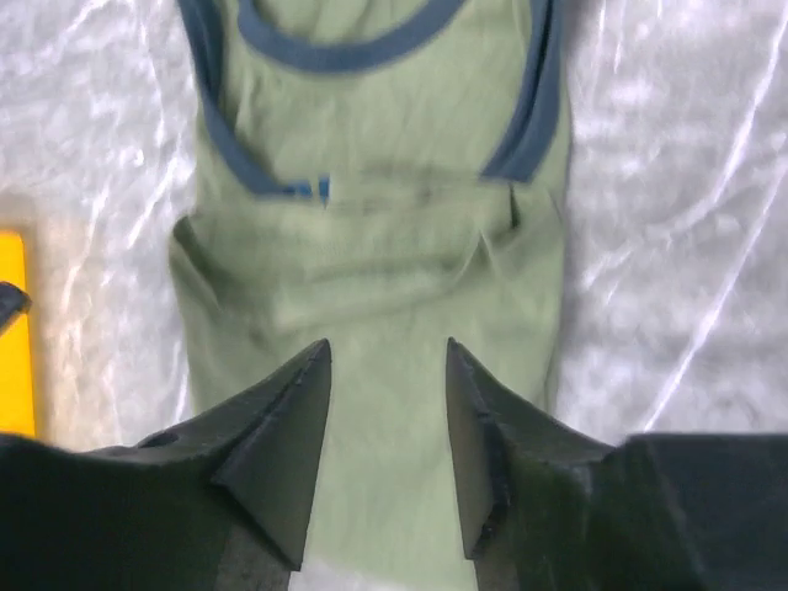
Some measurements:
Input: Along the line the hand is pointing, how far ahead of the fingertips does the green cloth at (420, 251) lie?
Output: around 94 mm
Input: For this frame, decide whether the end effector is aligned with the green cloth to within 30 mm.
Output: no
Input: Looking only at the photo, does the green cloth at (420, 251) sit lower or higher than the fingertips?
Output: higher
